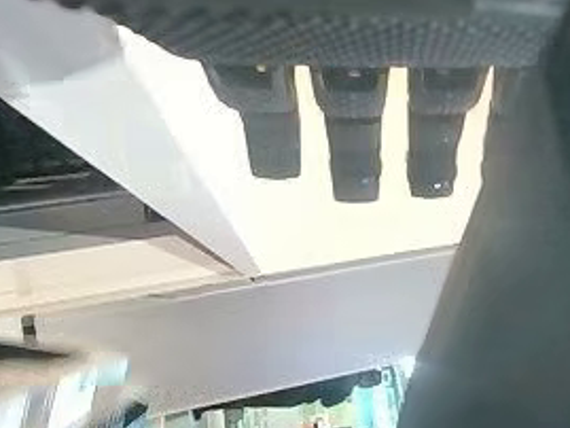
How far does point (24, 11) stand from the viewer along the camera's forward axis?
15.3 centimetres

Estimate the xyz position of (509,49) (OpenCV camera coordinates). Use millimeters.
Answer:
(24, -18, 68)

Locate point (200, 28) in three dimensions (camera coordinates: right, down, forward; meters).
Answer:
(-0.009, -0.020, 0.074)

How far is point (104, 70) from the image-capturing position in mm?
192

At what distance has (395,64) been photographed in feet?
0.26

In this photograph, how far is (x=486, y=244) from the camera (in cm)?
6.9

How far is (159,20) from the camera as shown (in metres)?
0.07

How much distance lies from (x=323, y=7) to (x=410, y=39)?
0.034ft

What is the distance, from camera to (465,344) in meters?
0.07

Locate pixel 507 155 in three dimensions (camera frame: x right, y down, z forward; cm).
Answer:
(2.3, -0.6, 6.5)

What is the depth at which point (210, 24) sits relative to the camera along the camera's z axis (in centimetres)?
7.3

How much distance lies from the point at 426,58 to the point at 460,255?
0.02 metres

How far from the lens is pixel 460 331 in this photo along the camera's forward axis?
0.242 ft

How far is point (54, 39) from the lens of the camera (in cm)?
16.8
